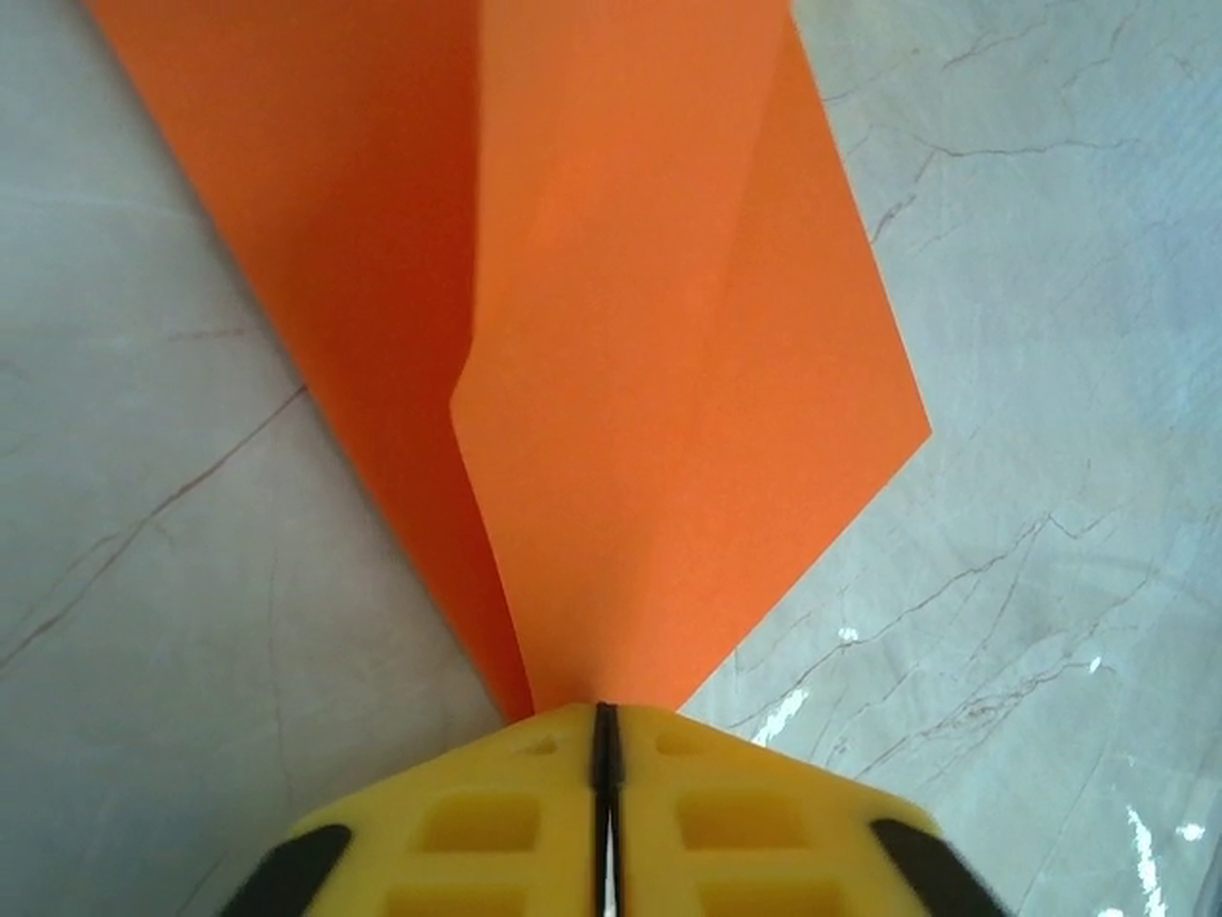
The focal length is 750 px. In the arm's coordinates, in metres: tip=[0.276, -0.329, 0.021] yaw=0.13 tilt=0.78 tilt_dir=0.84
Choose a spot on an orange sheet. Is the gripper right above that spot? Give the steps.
Orange sheet: pixel (548, 243)
Spot straight below the gripper: (590, 737)
Error right in the image: about -0.008 m
Error up in the image: about 0.062 m
Image right, in the arm's axes = (cos(yaw), sin(yaw)) = (cos(0.13), sin(0.13)) = (0.992, 0.130)
Image up, in the arm's axes = (-sin(yaw), cos(yaw)) = (-0.130, 0.992)
Move = error right * image right + error up * image up = -0.008 * (0.992, 0.130) + 0.062 * (-0.130, 0.992) = (-0.016, 0.060) m
New position = tip + move = (0.276, -0.329) + (-0.016, 0.060) = (0.260, -0.269) m
Distance to move = sqrt((-0.016)^2 + 0.060^2) = 0.062 m
Lined up (within 0.02 m)? 0.062 >= 0.02, so no
